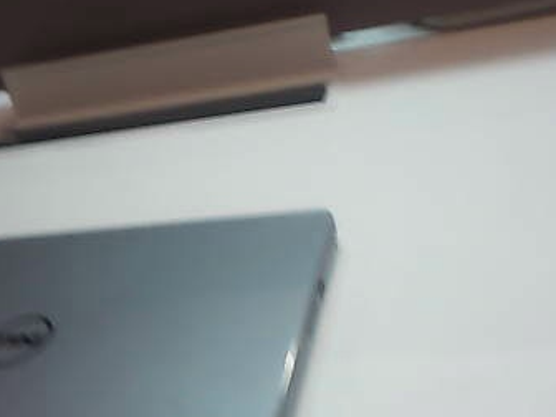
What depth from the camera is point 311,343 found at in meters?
0.384

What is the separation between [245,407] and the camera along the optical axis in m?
0.329

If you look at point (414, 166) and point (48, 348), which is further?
point (414, 166)

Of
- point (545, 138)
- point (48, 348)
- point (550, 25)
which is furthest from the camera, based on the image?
point (550, 25)

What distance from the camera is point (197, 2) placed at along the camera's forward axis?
2.548ft

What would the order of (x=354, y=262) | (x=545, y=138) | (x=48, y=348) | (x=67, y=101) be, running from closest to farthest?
(x=48, y=348), (x=354, y=262), (x=545, y=138), (x=67, y=101)

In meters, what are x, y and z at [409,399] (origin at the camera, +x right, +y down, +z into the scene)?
(0.058, 0.085, 0.338)

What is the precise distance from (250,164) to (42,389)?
0.274m

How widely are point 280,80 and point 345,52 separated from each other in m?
0.081

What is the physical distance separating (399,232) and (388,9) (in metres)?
0.364

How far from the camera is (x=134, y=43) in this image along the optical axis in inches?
32.12

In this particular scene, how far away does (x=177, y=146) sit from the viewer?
2.184 ft

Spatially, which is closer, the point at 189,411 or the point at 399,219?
the point at 189,411

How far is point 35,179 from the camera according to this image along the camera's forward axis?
26.66 inches

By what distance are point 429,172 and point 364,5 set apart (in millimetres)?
298

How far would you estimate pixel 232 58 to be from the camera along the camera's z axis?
76.8 cm

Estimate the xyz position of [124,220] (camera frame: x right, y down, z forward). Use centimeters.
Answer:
(-11.4, 0.9, 55.9)

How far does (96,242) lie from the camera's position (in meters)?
0.493

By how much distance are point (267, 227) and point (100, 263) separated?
0.351 ft

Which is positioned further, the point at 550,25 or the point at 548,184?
the point at 550,25

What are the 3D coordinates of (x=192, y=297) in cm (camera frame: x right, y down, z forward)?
(-4.7, 4.8, 41.1)

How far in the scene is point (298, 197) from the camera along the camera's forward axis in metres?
0.527

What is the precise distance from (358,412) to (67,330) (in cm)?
17.0
